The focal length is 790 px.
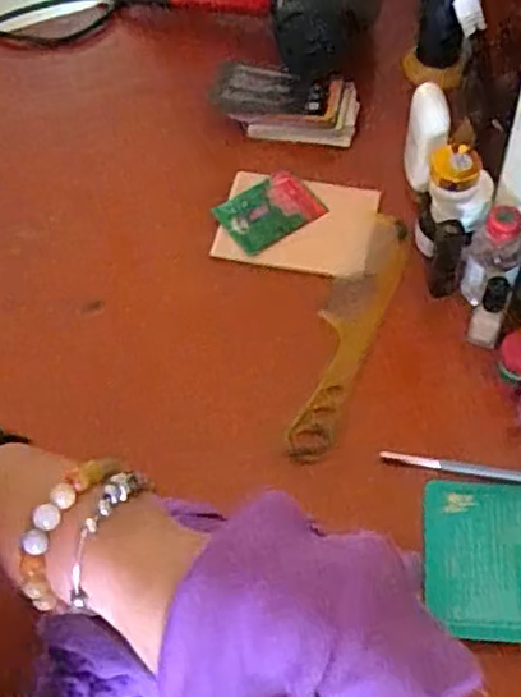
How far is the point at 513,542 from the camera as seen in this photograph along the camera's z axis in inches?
19.15

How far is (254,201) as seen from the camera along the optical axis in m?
0.643

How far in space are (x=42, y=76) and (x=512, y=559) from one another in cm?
58.7

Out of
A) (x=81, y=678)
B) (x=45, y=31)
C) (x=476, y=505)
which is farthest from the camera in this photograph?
(x=45, y=31)

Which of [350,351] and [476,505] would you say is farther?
[350,351]

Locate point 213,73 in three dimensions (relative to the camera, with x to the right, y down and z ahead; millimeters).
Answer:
(-43, -255, 728)

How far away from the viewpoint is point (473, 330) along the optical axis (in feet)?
1.823

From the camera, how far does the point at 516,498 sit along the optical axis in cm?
50.6

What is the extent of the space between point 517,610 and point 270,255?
311mm

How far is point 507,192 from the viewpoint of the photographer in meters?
0.533

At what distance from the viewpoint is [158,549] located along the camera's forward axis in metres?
0.323

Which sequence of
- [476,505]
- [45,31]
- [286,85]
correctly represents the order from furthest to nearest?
[45,31] > [286,85] > [476,505]

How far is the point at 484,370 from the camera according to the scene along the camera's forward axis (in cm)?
54.5

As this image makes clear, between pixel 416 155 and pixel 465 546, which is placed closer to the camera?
pixel 465 546

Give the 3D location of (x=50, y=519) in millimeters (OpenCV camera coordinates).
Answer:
(-82, 67, 313)

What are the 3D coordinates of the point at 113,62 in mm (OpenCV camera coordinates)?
(-137, -267, 734)

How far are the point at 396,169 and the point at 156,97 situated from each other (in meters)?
0.234

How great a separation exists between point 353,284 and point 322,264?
30mm

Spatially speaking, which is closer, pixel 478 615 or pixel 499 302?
pixel 478 615

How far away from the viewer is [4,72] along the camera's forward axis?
0.756 m

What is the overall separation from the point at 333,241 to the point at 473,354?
0.465ft

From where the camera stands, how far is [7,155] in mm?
759

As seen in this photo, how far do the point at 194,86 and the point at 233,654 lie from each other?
0.562 metres
